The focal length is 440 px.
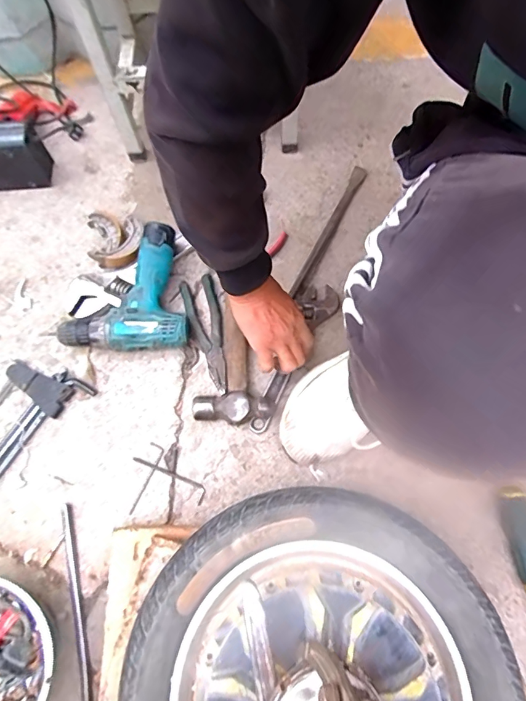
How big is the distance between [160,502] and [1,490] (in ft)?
0.71

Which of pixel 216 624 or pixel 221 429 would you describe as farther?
pixel 221 429

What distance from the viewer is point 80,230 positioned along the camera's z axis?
0.73 m

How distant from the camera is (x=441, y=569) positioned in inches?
16.24

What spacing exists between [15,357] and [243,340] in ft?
1.14

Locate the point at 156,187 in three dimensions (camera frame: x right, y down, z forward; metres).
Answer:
(-0.185, -0.283, 0.759)

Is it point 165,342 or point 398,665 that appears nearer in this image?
point 398,665

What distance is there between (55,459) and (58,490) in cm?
4.4

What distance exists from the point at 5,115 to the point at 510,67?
0.79m

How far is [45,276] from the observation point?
2.303ft

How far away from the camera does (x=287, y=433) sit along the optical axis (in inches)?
23.06

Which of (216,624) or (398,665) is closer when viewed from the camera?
(398,665)

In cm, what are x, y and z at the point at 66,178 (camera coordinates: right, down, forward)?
(-34.4, -30.0, 76.4)

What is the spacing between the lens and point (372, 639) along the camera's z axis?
37.9 centimetres

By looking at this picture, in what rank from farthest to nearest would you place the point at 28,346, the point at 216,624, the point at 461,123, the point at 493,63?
the point at 28,346 > the point at 216,624 > the point at 461,123 > the point at 493,63

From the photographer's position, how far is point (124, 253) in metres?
0.68

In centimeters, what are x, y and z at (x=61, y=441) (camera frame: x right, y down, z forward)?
(-28.4, 12.9, 61.8)

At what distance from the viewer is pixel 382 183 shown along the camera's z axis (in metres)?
0.75

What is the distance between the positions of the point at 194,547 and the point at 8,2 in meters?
0.95

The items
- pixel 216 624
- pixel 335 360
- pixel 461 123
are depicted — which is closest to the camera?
pixel 461 123

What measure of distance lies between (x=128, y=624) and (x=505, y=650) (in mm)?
361

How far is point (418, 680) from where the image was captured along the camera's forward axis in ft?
1.19

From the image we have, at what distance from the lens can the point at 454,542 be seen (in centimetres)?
56.5
